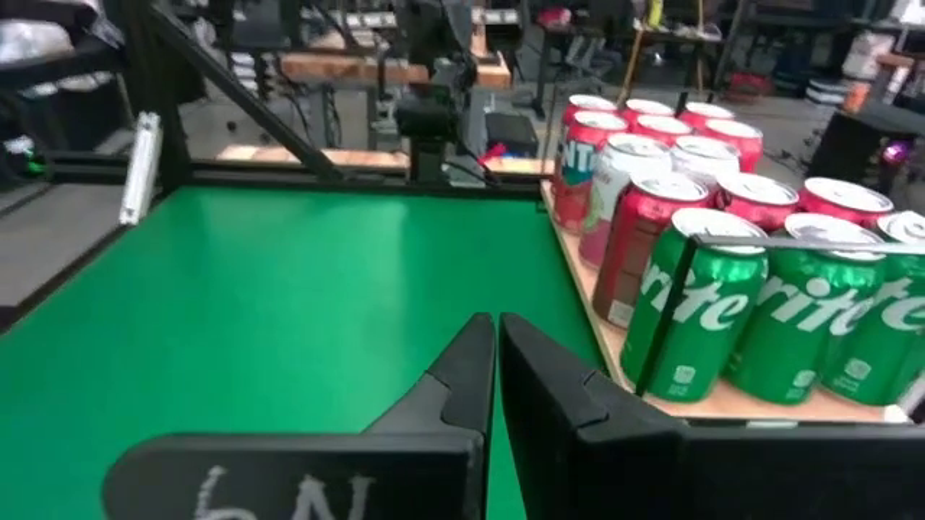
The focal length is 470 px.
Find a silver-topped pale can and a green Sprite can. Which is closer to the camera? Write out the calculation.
Silver-topped pale can: at (633, 152), depth ≈ 40.2 cm
Green Sprite can: at (727, 273), depth ≈ 25.8 cm
Compare the depths: 25.8 < 40.2
Closer: green Sprite can
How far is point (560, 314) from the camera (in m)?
0.470
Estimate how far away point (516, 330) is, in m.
0.094
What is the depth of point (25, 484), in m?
0.292
